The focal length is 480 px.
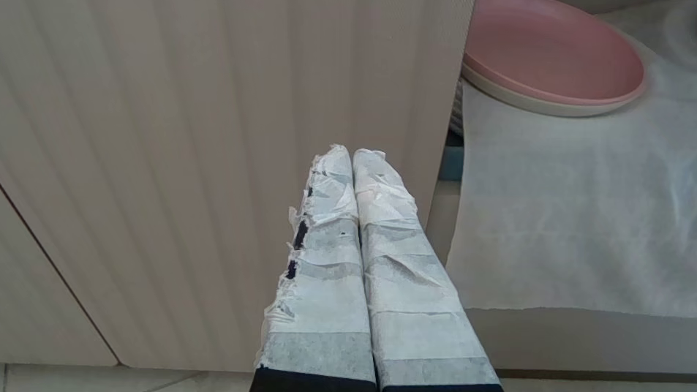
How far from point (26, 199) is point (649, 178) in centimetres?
58.4

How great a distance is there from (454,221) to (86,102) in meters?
0.349

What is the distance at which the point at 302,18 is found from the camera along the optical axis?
314mm

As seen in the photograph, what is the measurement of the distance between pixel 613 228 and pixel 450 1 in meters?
0.305

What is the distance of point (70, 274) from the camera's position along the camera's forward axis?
20.56 inches

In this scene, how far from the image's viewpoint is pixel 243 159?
0.400 meters

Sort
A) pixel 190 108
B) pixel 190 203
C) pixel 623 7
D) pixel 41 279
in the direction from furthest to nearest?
pixel 623 7, pixel 41 279, pixel 190 203, pixel 190 108

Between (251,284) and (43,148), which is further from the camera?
(251,284)

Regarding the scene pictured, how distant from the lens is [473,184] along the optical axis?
17.94 inches

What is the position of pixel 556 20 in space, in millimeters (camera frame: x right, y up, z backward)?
(229, 194, -540)

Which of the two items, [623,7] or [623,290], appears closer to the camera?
[623,290]

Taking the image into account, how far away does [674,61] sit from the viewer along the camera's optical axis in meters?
0.518

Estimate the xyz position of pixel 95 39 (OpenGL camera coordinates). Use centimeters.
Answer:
(-17.8, 11.0, -32.0)

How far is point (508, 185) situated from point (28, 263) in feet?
1.705

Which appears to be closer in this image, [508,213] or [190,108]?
[190,108]

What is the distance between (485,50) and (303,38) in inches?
9.82

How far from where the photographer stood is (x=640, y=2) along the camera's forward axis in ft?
2.201

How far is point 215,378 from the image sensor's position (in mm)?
728

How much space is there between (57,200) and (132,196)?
0.077 meters

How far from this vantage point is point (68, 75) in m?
0.341

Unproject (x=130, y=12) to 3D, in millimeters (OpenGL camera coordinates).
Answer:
(-146, 124, -307)

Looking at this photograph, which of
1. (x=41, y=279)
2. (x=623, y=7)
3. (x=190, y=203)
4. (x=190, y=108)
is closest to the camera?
(x=190, y=108)

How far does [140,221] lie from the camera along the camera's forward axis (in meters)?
0.456
